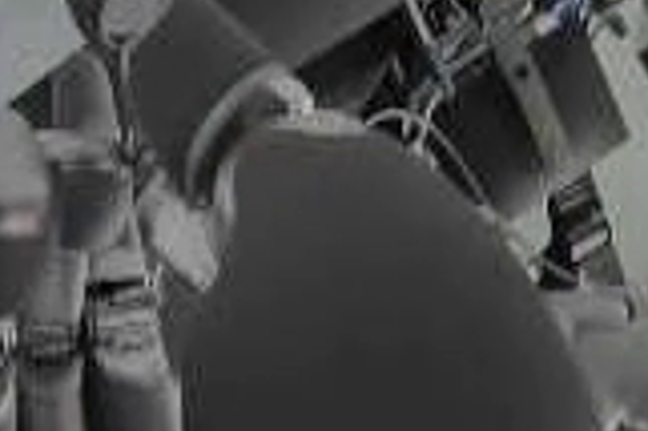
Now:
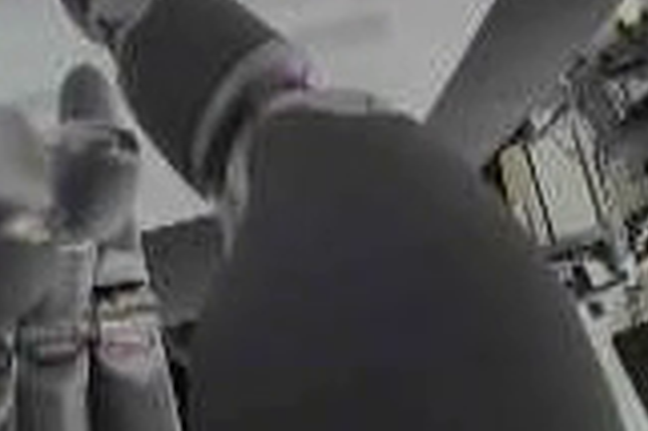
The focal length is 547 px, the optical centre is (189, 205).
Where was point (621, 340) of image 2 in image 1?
out of view
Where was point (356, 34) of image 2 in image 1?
out of view
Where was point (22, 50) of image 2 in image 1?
out of view
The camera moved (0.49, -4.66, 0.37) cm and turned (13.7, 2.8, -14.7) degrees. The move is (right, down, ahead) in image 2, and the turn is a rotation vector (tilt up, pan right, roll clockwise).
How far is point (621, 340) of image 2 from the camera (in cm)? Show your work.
In image 1: out of view, so can't triangulate
Depth by eye ≈ 217.2 cm
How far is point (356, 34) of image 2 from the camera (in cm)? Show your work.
In image 1: out of view, so can't triangulate
Depth by eye ≈ 19.7 cm
